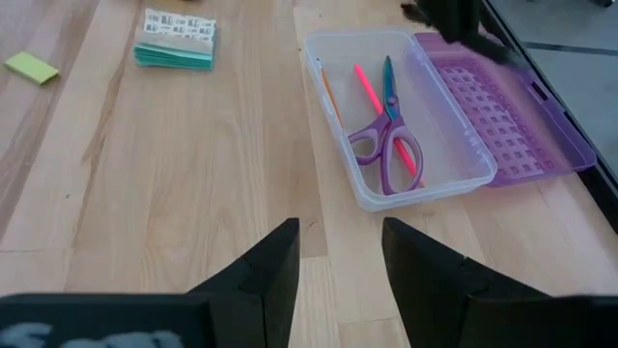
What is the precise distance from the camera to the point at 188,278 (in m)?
0.226

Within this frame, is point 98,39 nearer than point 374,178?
No

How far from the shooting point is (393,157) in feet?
1.020

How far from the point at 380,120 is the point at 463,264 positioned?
0.857ft

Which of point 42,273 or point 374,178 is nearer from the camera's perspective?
point 42,273

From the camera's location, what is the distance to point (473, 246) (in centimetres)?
27.8

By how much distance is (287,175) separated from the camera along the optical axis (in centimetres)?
28.5

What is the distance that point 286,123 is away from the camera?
0.317 m

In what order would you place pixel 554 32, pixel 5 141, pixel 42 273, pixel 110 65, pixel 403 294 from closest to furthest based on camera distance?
pixel 403 294 → pixel 42 273 → pixel 5 141 → pixel 110 65 → pixel 554 32

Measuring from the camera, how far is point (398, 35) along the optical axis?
14.42 inches

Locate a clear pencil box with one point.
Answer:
(443, 145)

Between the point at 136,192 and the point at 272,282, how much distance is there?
0.231 m

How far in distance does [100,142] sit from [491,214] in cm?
36.5

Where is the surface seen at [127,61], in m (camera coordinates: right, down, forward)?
(-0.191, -0.120, 0.324)

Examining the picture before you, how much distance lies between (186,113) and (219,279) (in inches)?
10.72

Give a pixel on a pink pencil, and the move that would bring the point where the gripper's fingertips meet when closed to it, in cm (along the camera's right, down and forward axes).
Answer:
(368, 92), offset (5.3, -11.1, 23.9)

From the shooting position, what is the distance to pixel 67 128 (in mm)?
273

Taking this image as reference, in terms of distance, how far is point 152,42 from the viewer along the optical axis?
12.73 inches

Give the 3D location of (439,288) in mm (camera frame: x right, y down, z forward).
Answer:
(28, 24, 68)

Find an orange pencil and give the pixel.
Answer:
[330, 95]
